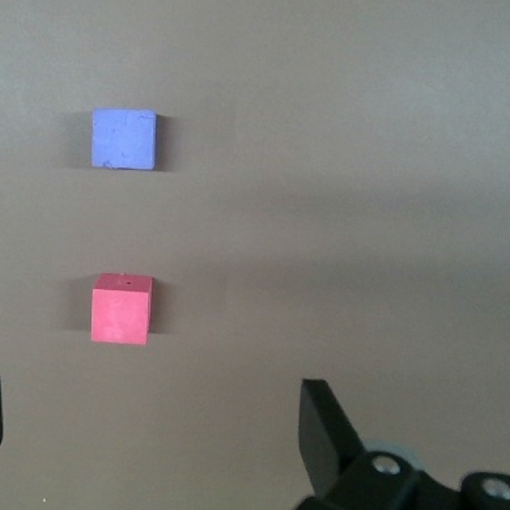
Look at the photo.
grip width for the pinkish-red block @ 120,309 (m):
0.064
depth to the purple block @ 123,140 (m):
0.511
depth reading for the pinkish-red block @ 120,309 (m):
0.538
